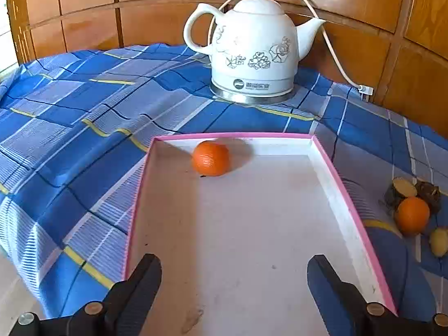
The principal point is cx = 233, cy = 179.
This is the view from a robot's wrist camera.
### With axes x right, y down, z forward, give the vector in mm that goes from the camera to the kettle.
[35, -209, 326]

### Please provide the camera-relative position of the tangerine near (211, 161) as an (x, y, z) triple in mm, using the convention x right, y down, z forward.
[-21, -28, 235]

